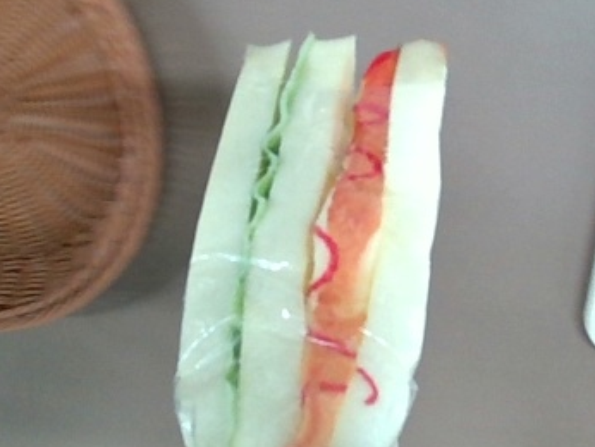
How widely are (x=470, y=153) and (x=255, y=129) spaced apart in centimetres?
30.4

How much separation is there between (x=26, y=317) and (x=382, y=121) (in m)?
0.389

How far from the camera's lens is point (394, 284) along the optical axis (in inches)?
5.07

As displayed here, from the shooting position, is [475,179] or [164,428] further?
[164,428]

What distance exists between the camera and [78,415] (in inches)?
22.13

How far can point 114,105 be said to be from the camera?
449 millimetres

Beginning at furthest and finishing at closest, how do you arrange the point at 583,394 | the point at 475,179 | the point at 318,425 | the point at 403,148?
1. the point at 583,394
2. the point at 475,179
3. the point at 403,148
4. the point at 318,425

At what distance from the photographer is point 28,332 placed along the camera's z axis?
1.784 feet

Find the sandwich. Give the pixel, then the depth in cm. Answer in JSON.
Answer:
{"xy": [308, 313], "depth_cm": 12.4}

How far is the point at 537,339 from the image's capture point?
461mm

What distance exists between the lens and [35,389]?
56.2cm

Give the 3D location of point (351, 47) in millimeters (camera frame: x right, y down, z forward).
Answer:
(13, -43, 162)

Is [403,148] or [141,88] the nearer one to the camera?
[403,148]

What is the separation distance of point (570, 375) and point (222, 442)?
1.347 ft

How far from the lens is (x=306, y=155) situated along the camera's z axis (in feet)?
0.470

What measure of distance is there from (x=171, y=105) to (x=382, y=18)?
15.3cm

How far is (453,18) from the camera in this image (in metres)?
0.403

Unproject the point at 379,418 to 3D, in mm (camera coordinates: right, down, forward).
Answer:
(15, 35, 118)
